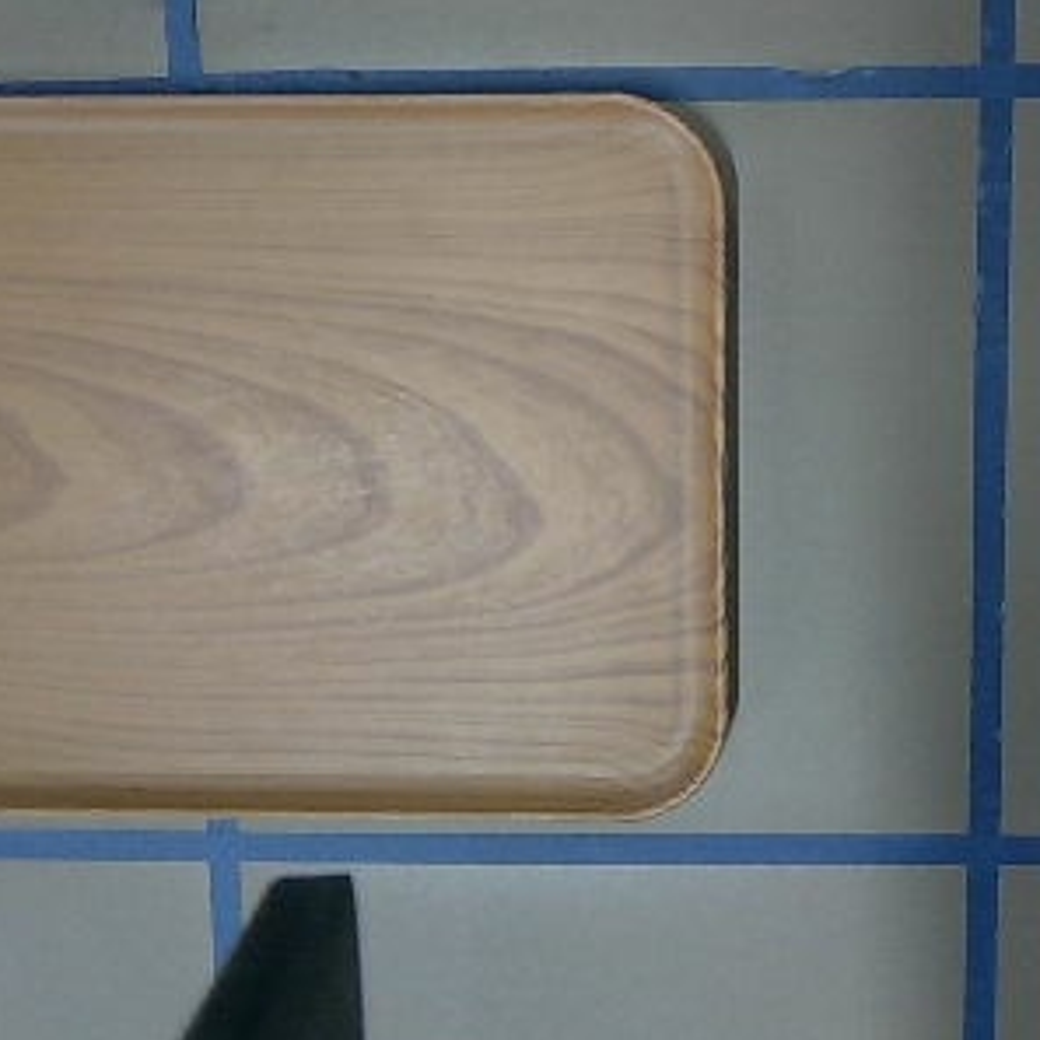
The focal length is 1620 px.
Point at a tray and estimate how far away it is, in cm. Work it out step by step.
Pixel: (197, 453)
Edges: (212, 101), (215, 808)
Size in pixels = √((215 − 212)² + (808 − 101)²) = 707 px
True size ≈ 22.4 cm
Depth = focal length × true size / size in pixels = 1620 × 22.4 / 707 = 51.3 cm
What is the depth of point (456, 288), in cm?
49.5
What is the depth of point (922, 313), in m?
0.49
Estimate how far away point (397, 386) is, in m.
0.50
